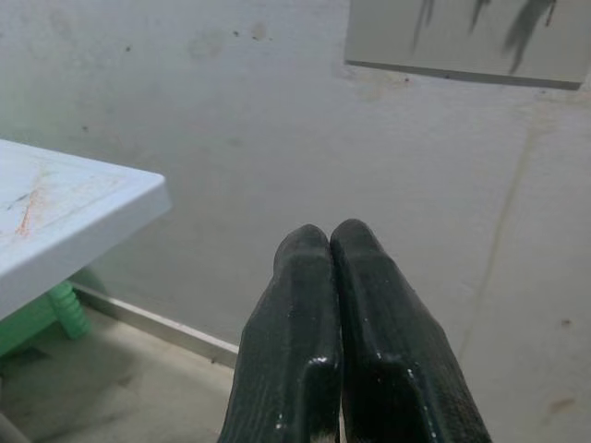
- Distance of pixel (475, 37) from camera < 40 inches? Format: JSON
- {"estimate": true}
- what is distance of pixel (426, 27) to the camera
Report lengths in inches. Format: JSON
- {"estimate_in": 19.3}
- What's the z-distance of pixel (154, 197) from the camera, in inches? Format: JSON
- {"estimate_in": 19.3}
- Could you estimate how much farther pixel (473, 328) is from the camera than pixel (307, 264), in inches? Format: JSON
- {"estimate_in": 24.3}
